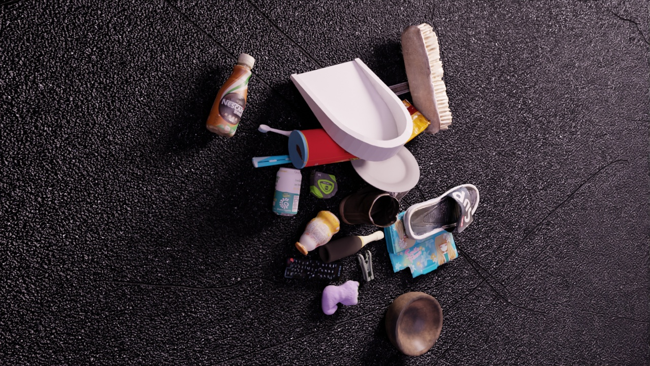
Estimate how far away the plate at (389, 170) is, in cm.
109.8
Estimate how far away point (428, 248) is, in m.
1.220
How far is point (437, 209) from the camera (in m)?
1.179
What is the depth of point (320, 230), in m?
1.021
